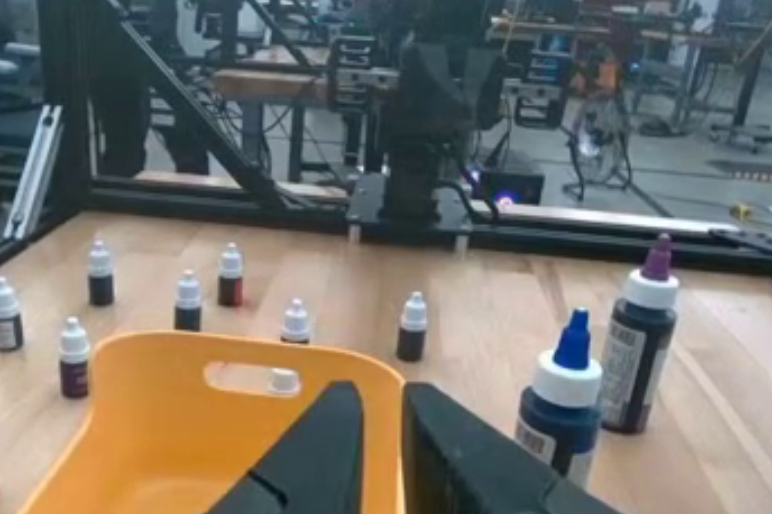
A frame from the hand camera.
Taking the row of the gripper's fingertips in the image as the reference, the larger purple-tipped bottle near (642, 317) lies above it.
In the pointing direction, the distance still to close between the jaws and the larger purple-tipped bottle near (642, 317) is 0.288 meters.
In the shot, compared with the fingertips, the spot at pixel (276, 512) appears lower.
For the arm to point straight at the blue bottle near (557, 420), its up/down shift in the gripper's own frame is 0.100 meters down.
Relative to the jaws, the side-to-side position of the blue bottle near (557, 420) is 0.092 meters right.
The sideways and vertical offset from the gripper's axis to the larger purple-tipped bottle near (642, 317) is 0.175 meters right and 0.097 meters down.
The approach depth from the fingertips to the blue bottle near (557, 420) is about 0.176 meters.
